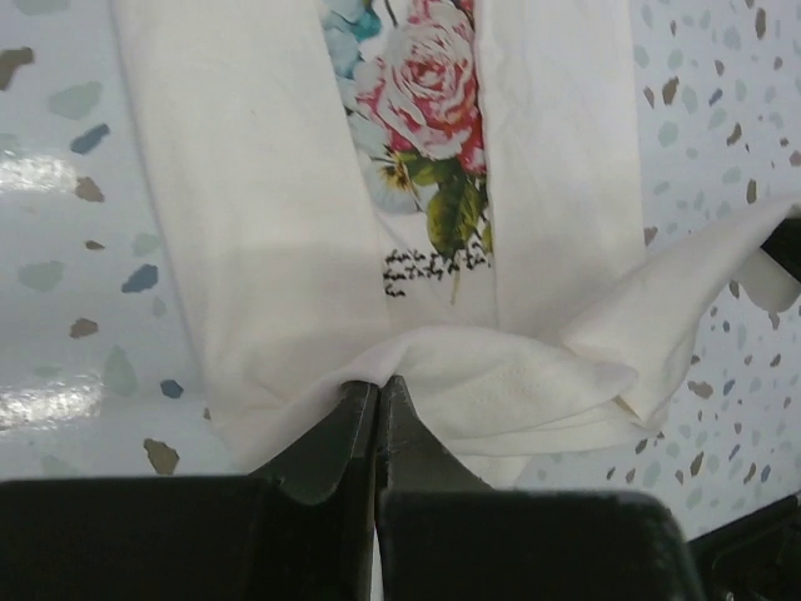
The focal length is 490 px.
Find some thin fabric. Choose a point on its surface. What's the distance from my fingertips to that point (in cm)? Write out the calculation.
Where the fingertips would meet: pixel (381, 385), depth ≈ 14.8 cm
Thin fabric: pixel (396, 184), depth ≈ 24.2 cm
Ahead = object depth − fingertip depth = 24.2 − 14.8 = 9.4 cm
Right of the fingertips ≈ 0.2 cm
Down from the fingertips ≈ -8.4 cm
Straight-line distance = √(ahead² + right² + down²) = √(9.4² + 0.2² + (-8.4)²) = 12.6 cm
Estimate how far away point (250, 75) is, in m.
0.210
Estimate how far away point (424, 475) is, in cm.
7.6
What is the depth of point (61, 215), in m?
0.188
